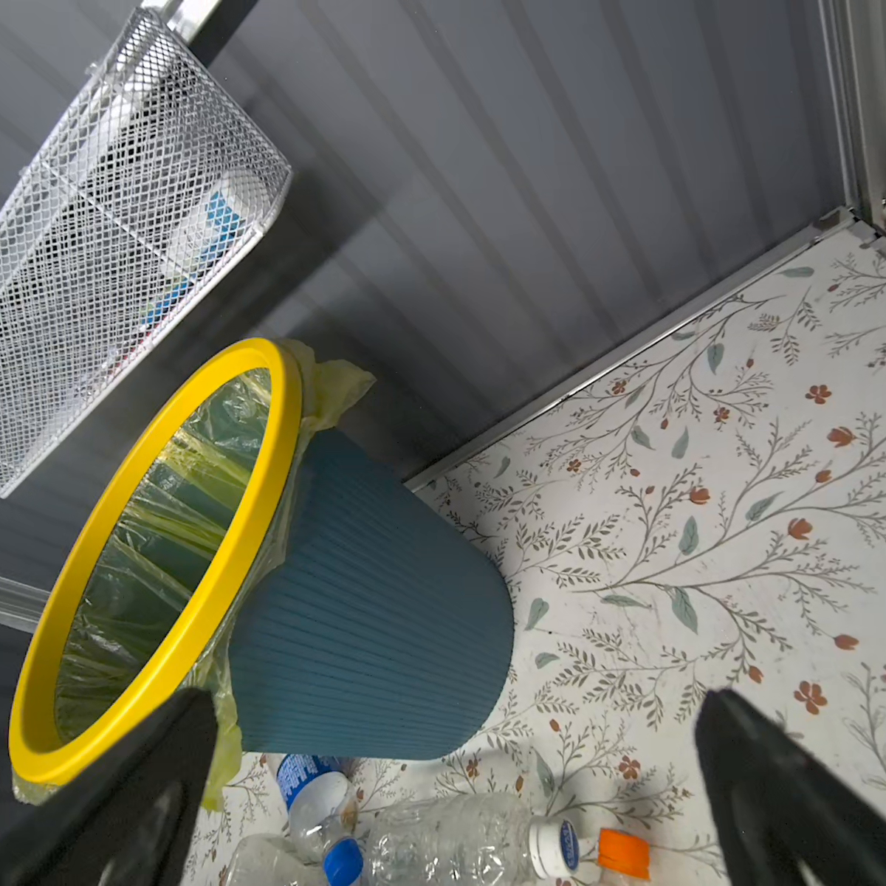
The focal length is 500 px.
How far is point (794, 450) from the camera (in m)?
0.386
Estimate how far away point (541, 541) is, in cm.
49.3
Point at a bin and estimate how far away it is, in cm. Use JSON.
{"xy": [263, 577], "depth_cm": 24.9}
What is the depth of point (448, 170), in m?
0.426
